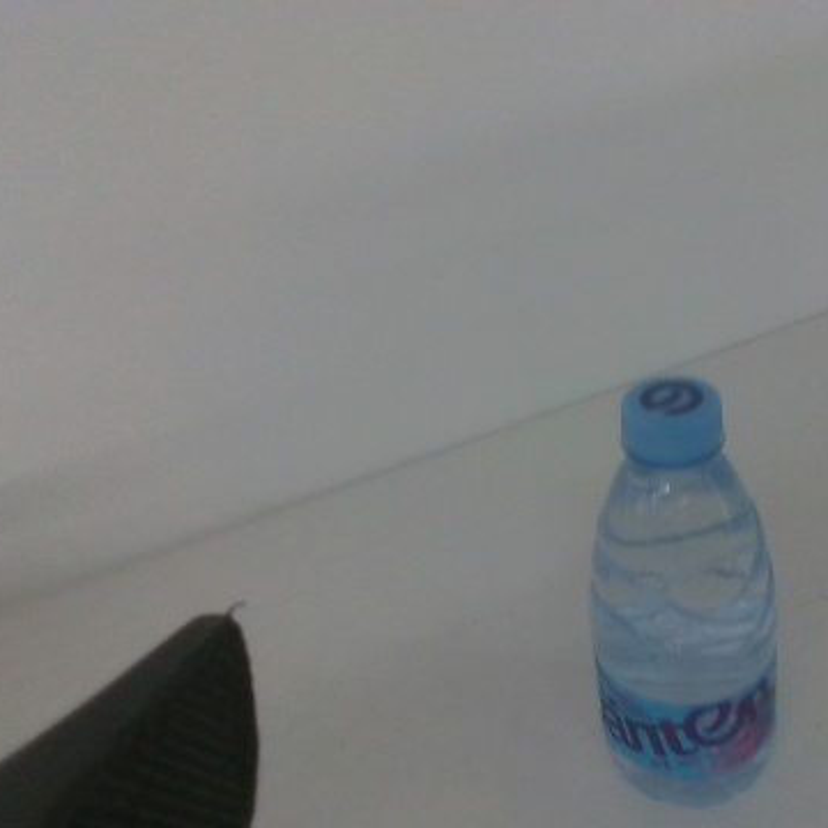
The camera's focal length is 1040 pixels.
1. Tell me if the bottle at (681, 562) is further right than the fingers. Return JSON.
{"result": true}
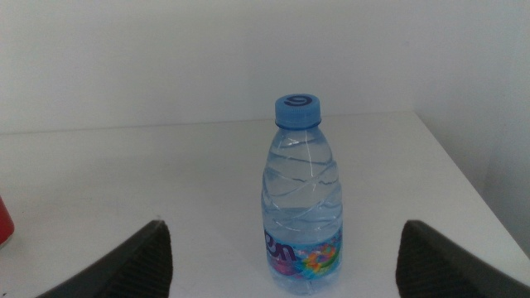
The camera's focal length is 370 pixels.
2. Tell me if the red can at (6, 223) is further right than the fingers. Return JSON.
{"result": false}
